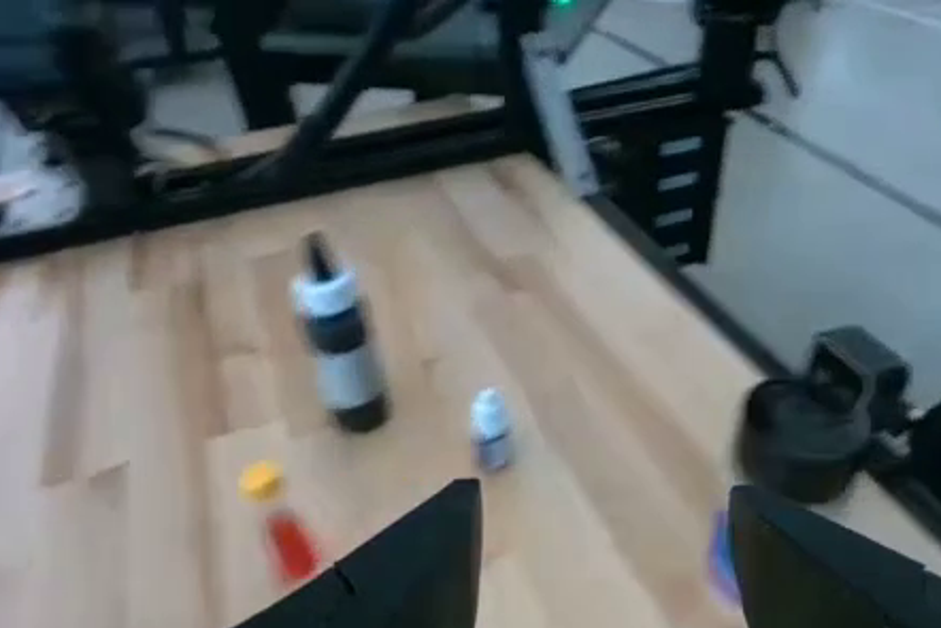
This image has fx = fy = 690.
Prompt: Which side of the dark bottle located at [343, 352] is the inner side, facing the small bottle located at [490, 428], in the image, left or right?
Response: Right.

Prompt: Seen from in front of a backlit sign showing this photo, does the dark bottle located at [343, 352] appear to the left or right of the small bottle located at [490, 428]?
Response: Left.

